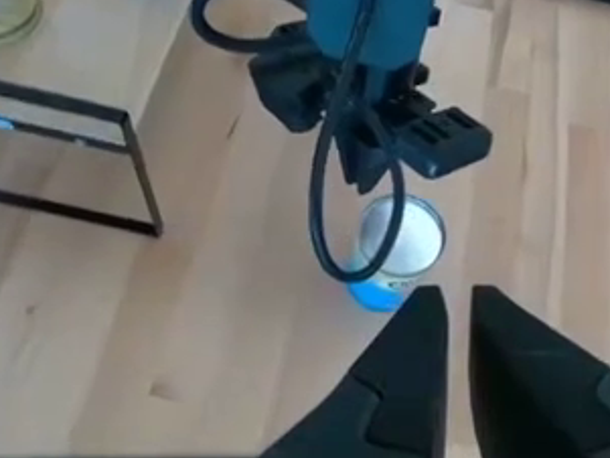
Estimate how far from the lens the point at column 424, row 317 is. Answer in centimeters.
around 8.8 centimeters

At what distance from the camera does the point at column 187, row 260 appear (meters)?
around 0.584 meters

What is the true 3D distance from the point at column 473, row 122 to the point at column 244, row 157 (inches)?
around 11.3 inches

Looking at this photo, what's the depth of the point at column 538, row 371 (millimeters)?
around 70 millimeters

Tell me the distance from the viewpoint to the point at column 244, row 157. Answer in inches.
around 24.8 inches

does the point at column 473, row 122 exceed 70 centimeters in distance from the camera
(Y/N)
N

